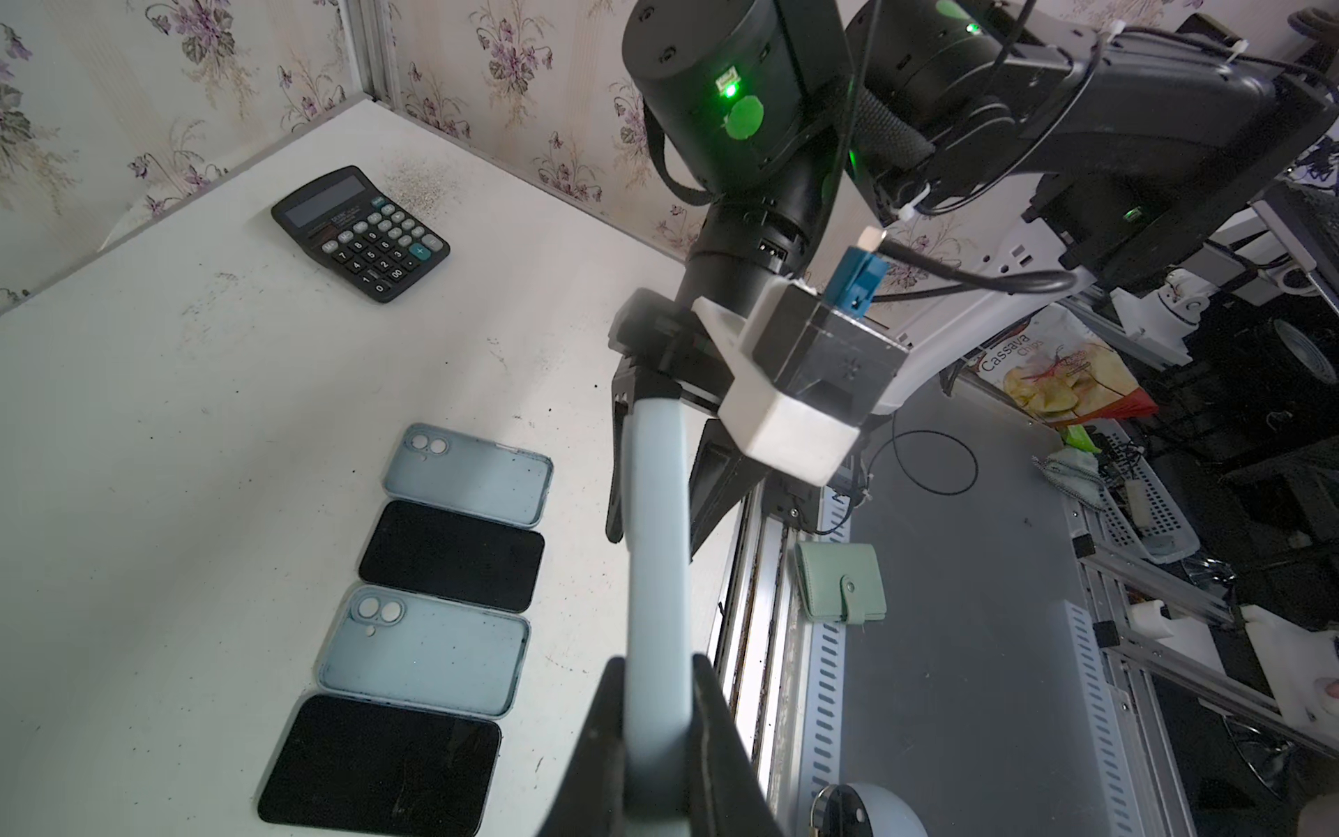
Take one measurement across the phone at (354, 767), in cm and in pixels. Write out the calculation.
Real size ≈ 14.6 cm
Edge pixels: (278, 755), (487, 789)
Size in the image = sqrt((487 - 278)^2 + (789 - 755)^2) = 212 px
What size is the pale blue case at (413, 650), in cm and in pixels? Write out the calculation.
Real size ≈ 15.0 cm
Edge pixels: (333, 634), (519, 673)
Size in the image = sqrt((519 - 333)^2 + (673 - 634)^2) = 190 px
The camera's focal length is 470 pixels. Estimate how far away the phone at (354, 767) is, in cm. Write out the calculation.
Distance = focal length * real size / size in the image = 470 * 14.6 / 212 = 32.4 cm
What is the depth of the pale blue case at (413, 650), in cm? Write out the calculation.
Distance = focal length * real size / size in the image = 470 * 15.0 / 190 = 37.1 cm
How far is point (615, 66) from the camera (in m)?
0.654
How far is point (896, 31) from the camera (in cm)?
20.2
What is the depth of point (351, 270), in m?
0.527
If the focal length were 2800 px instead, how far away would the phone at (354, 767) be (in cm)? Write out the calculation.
Distance = focal length * real size / size in the image = 2800 * 14.6 / 212 = 192.8 cm
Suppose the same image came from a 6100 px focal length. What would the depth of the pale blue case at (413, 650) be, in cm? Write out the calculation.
Distance = focal length * real size / size in the image = 6100 * 15.0 / 190 = 481.6 cm
